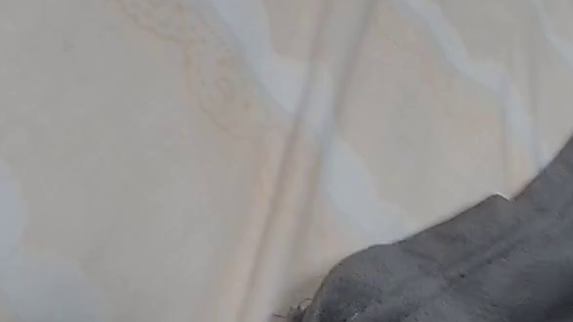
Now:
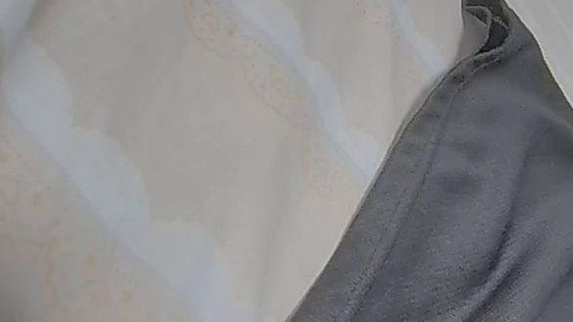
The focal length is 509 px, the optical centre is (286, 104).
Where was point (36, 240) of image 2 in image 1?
[430, 71]
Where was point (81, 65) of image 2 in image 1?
out of view
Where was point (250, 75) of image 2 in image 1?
[505, 3]
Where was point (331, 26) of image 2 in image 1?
out of view
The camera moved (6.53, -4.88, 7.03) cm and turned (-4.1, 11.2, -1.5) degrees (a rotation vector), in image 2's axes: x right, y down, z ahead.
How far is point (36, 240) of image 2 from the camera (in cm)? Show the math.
Match in image 1: (430, 71)
Lens distortion: too large to triangulate
Depth by eye ≈ 9.5 cm
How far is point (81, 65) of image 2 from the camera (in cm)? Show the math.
Match in image 1: out of view, so can't triangulate
Depth by eye ≈ 11.6 cm
